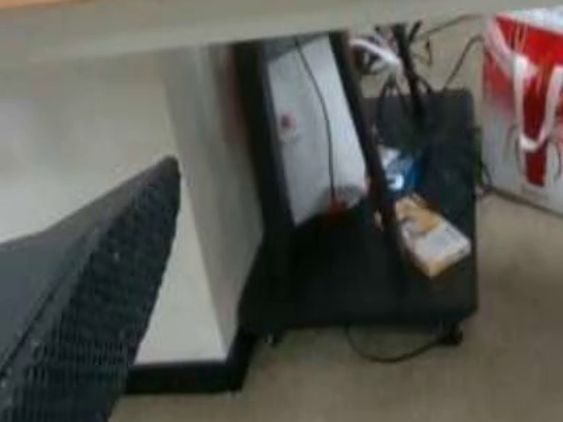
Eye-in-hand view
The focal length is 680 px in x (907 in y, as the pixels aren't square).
Query: Range to the spot at pixel (318, 411)?
A. 112.4 cm
B. 342.9 cm
C. 163.1 cm
D. 236.5 cm
Result: A
Query: Which one is more distant from the lens: the spot at pixel (407, 116) or the spot at pixel (42, 135)?
A. the spot at pixel (42, 135)
B. the spot at pixel (407, 116)
Result: B
Query: At what distance from the camera does the spot at pixel (392, 91) appear?
A. 60.2 cm
B. 167.2 cm
C. 278.6 cm
D. 100.3 cm
Result: B
